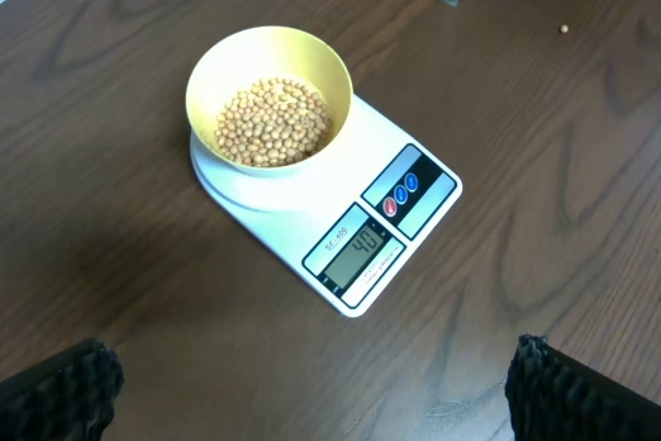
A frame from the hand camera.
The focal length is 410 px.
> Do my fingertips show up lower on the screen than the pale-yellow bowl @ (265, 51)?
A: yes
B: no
A
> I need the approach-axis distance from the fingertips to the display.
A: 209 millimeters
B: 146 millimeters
A
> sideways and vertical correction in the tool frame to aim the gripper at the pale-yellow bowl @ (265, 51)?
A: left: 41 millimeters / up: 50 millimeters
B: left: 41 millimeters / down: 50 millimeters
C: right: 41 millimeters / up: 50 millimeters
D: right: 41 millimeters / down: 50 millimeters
A
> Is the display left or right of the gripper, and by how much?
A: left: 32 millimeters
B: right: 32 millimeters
B
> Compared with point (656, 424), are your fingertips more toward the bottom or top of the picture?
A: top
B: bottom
A
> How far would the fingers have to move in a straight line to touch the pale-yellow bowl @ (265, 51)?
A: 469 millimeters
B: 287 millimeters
B
